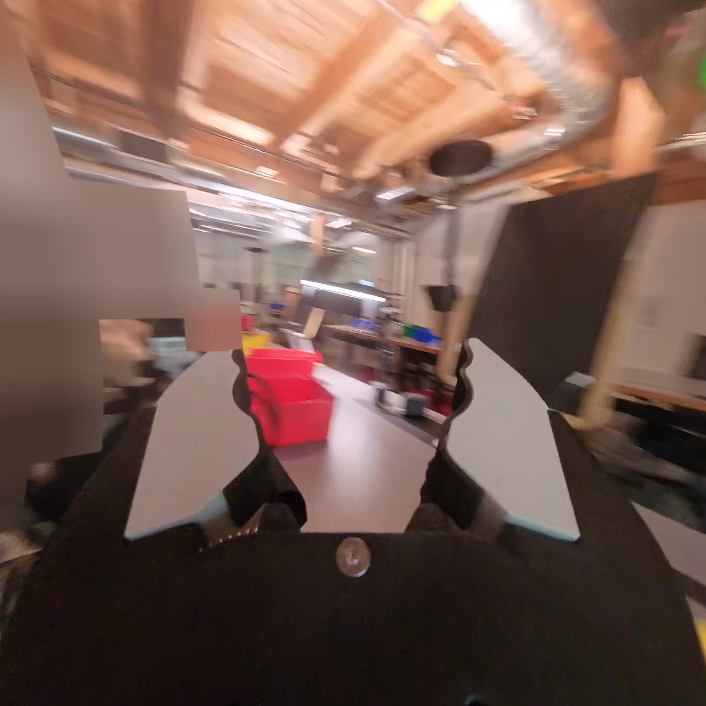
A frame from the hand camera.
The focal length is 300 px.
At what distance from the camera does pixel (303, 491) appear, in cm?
51.1 cm
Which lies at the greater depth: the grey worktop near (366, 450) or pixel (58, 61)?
pixel (58, 61)
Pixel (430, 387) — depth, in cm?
344.4 cm
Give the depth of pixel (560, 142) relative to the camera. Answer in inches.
110.6 in
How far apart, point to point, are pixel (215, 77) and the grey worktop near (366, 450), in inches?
183.0 in
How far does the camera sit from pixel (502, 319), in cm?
65.1 cm
